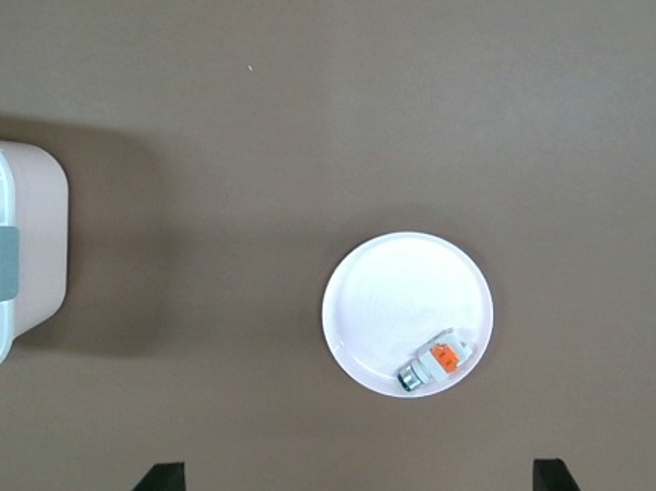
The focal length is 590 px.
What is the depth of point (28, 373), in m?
0.68
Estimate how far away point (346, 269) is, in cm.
63.4
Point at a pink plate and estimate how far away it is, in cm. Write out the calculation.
Position in the image: (396, 303)
Edges: (332, 352), (483, 276)
Size in pixels = √((483 - 332)² + (352 - 276)²) = 169 px
True size ≈ 18.4 cm
Depth = focal length × true size / size in pixels = 590 × 18.4 / 169 = 64.2 cm
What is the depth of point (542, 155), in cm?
62.3
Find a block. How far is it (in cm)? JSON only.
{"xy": [437, 364], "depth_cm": 63.6}
